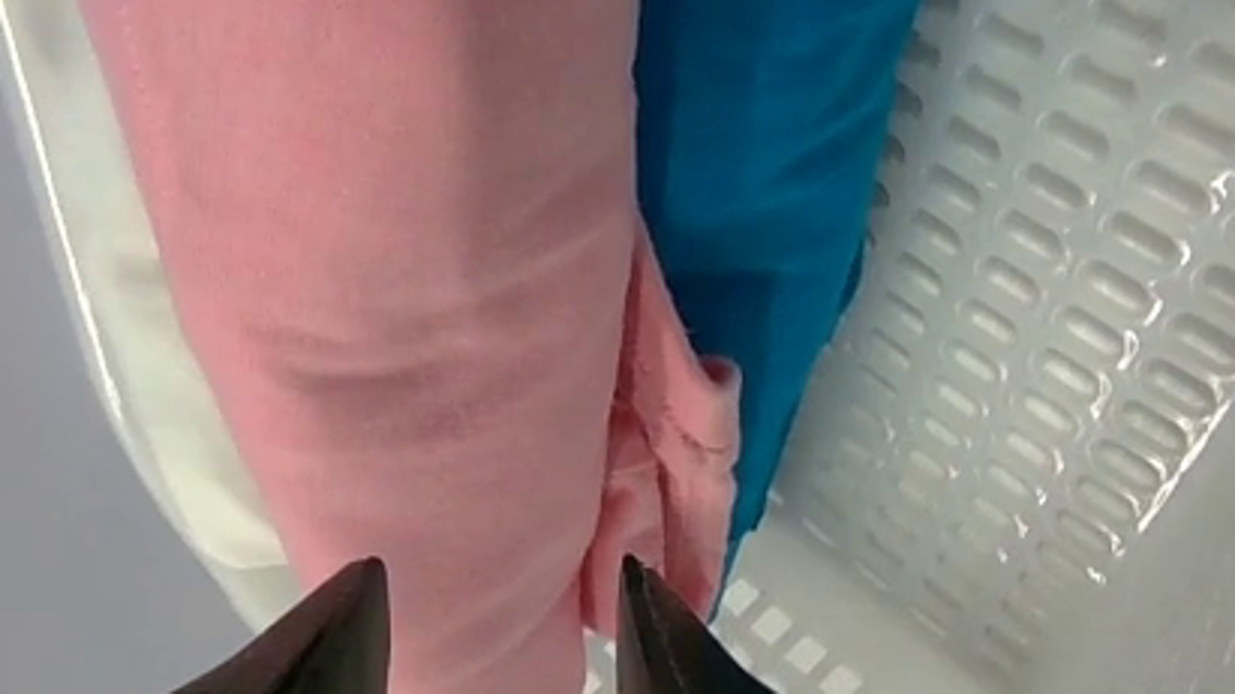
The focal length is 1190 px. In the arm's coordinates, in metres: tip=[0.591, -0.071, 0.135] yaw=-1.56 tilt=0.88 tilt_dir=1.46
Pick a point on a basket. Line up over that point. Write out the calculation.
Basket: at (1149, 325)
Going straight down, the gripper lands at: (1026, 248)
Gap right in the image: about 0.023 m
Gap up in the image: about -0.003 m
Image right, in the arm's axes = (cos(yaw), sin(yaw)) = (cos(-1.56), sin(-1.56)) = (0.011, -1.000)
Image up, in the arm's axes = (-sin(yaw), cos(yaw)) = (1.000, 0.011)
Move = gap right * image right + gap up * image up = 0.023 * (0.011, -1.000) + (-0.003) * (1.000, 0.011) = (-0.003, -0.023) m
New position = tip + move = (0.591, -0.071) + (-0.003, -0.023) = (0.588, -0.094) m
Distance to move = sqrt((-0.003)^2 + (-0.023)^2) = 0.023 m
Lined up before the move (within 0.02 m)? 0.023 >= 0.02, so no
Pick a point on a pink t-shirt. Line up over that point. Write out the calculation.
Pink t-shirt: at (398, 175)
Going straight down, the gripper lands at: (1026, 248)
Gap right in the image: about -0.028 m
Gap up in the image: about 0.043 m
Image right, in the arm's axes = (cos(yaw), sin(yaw)) = (cos(-1.56), sin(-1.56)) = (0.011, -1.000)
Image up, in the arm's axes = (-sin(yaw), cos(yaw)) = (1.000, 0.011)
Move = gap right * image right + gap up * image up = -0.028 * (0.011, -1.000) + 0.043 * (1.000, 0.011) = (0.043, 0.028) m
New position = tip + move = (0.591, -0.071) + (0.043, 0.028) = (0.634, -0.043) m
Distance to move = sqrt(0.043^2 + 0.028^2) = 0.051 m
Lined up before the move (within 0.02 m)? 0.051 >= 0.02, so no
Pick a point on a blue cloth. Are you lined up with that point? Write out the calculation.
Blue cloth: at (818, 25)
Going straight down, the gripper lands at: (1026, 248)
Gap right in the image: about -0.020 m
Gap up in the image: about 0.045 m
Image right, in the arm's axes = (cos(yaw), sin(yaw)) = (cos(-1.56), sin(-1.56)) = (0.011, -1.000)
Image up, in the arm's axes = (-sin(yaw), cos(yaw)) = (1.000, 0.011)
Move = gap right * image right + gap up * image up = -0.020 * (0.011, -1.000) + 0.045 * (1.000, 0.011) = (0.045, 0.020) m
New position = tip + move = (0.591, -0.071) + (0.045, 0.020) = (0.636, -0.051) m
Distance to move = sqrt(0.045^2 + 0.020^2) = 0.049 m
Lined up (within 0.02 m)? 0.049 >= 0.02, so no
